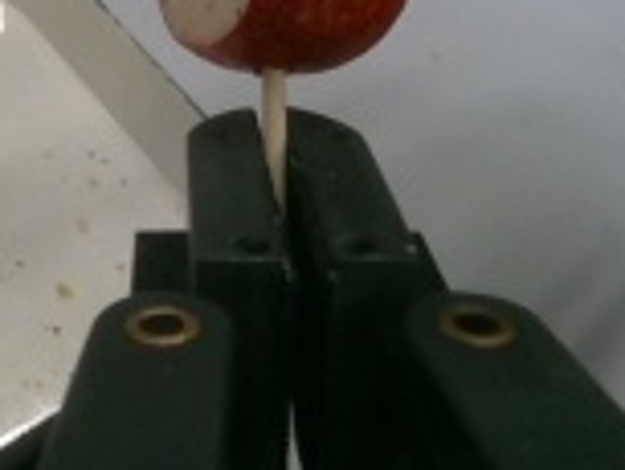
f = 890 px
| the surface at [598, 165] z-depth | 313 mm |
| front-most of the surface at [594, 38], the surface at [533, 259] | the surface at [533, 259] |
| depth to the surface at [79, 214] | 196 mm |
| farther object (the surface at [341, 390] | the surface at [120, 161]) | the surface at [120, 161] |
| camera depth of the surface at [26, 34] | 223 mm |
